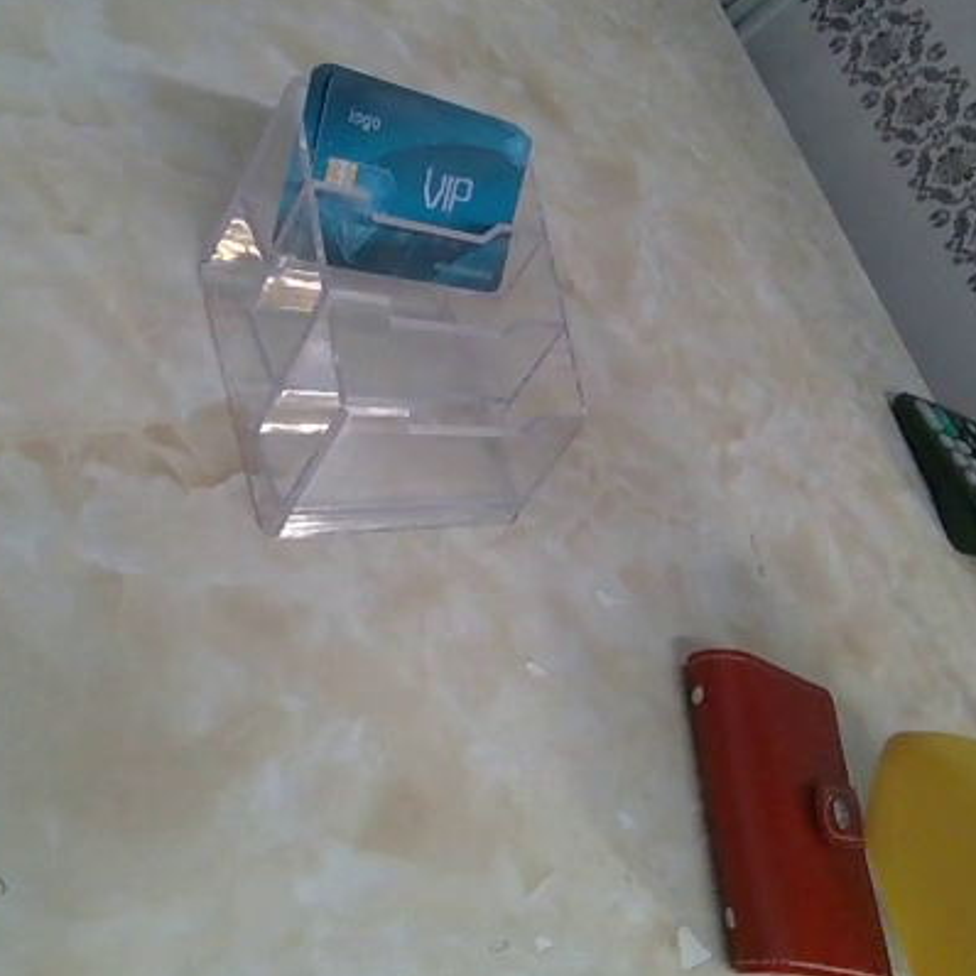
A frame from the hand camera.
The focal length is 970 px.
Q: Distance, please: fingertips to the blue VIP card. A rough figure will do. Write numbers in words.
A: Twenty-four centimetres
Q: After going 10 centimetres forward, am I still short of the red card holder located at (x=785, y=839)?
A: Yes
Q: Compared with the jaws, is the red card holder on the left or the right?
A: Right
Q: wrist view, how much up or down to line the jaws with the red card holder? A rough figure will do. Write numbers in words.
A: Down nineteen centimetres
